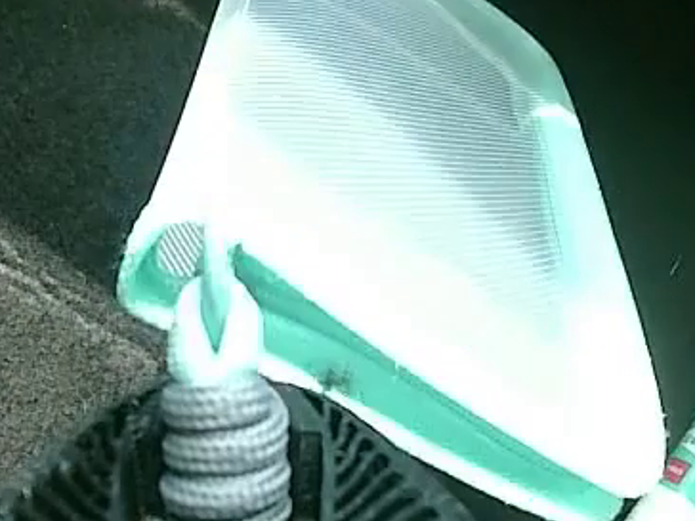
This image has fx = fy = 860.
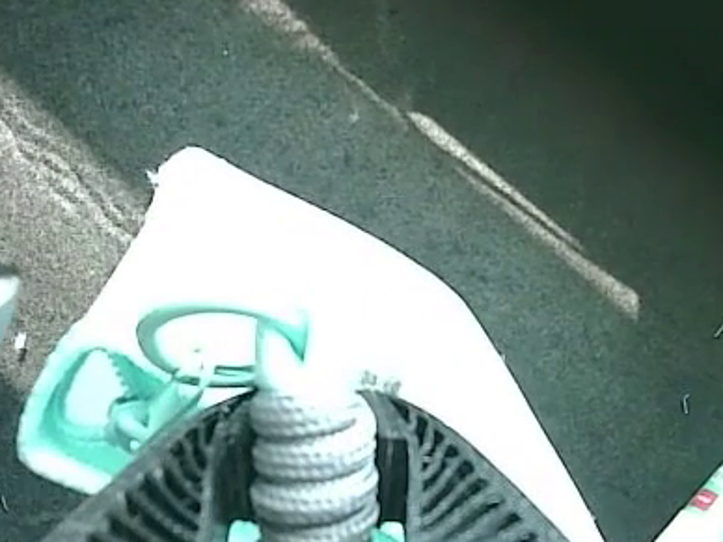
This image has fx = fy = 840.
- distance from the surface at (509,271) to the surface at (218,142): 138 mm
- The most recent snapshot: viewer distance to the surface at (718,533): 337 mm
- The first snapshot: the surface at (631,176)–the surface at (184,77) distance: 176 mm
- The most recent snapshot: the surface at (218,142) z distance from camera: 367 mm
